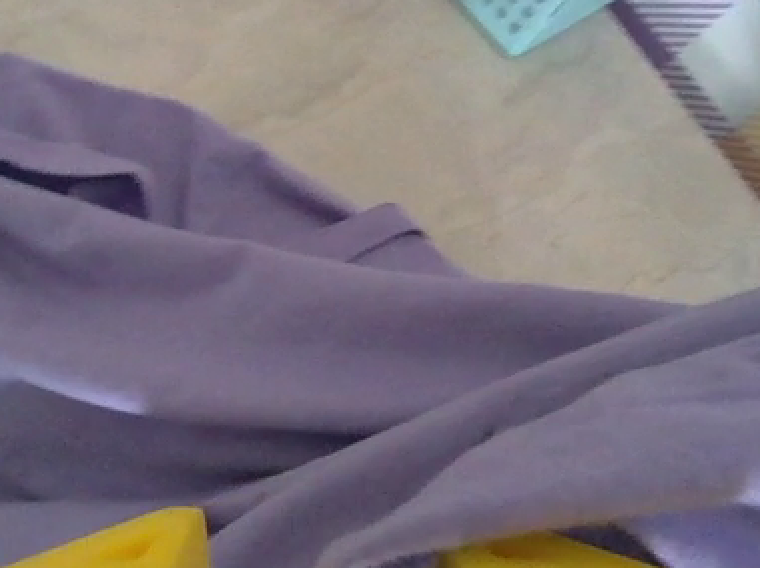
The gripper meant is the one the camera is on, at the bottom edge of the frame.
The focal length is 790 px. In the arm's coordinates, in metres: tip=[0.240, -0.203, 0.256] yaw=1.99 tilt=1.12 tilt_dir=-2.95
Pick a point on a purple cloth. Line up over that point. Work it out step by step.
Purple cloth: pixel (144, 319)
Spot straight below the gripper: (318, 550)
Offset right in the image ~ 0.011 m (measured parallel to the ground, though from here the point appears left of the landing spot)
Offset up in the image ~ 0.131 m
Image right, in the arm's axes = (cos(yaw), sin(yaw)) = (cos(1.99), sin(1.99)) = (-0.407, 0.913)
Image up, in the arm's axes = (-sin(yaw), cos(yaw)) = (-0.913, -0.407)
Move = offset right * image right + offset up * image up = 0.011 * (-0.407, 0.913) + 0.131 * (-0.913, -0.407) = (-0.124, -0.043) m
New position = tip + move = (0.240, -0.203) + (-0.124, -0.043) = (0.116, -0.246) m
Distance to move = sqrt((-0.124)**2 + (-0.043)**2) = 0.131 m
Lined up to begin with (within 0.02 m)? 0.131 >= 0.02, so no
